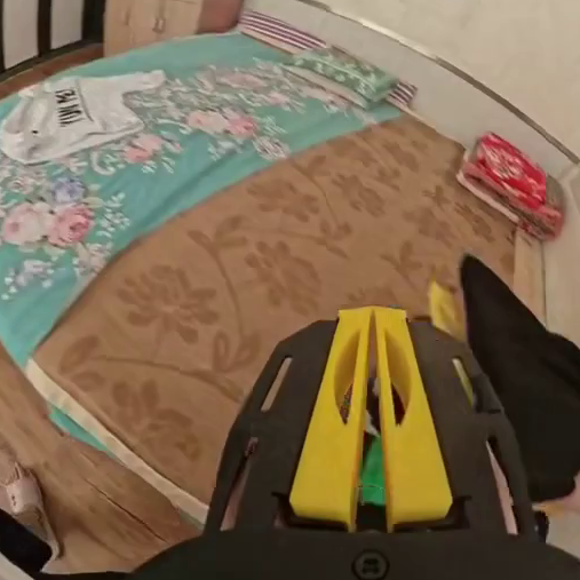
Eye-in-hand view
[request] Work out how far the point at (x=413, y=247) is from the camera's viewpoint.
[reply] It's about 82.3 cm away.
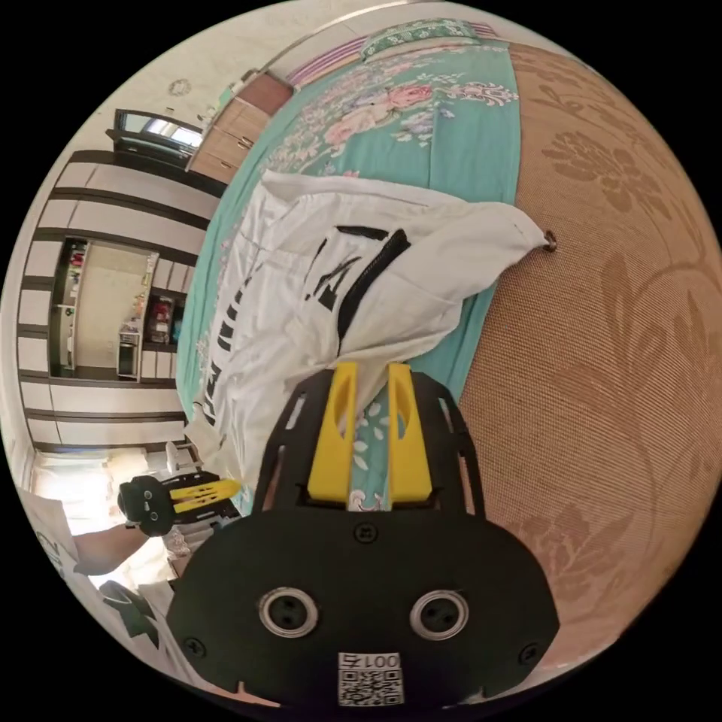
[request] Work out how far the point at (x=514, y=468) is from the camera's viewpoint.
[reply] It's about 14.1 cm away.
